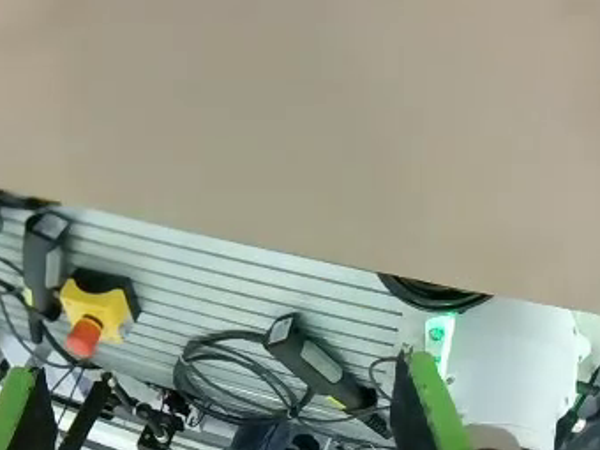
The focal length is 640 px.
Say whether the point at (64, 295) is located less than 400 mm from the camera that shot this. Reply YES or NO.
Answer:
NO
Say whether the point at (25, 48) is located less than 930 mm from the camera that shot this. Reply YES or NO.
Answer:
YES
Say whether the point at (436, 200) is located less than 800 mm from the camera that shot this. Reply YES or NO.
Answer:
YES
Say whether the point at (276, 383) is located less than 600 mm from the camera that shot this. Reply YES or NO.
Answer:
NO
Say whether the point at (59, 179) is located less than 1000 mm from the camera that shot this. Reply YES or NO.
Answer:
YES
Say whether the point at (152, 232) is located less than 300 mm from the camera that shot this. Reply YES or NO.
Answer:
NO
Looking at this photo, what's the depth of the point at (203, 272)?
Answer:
About 727 mm from the camera.
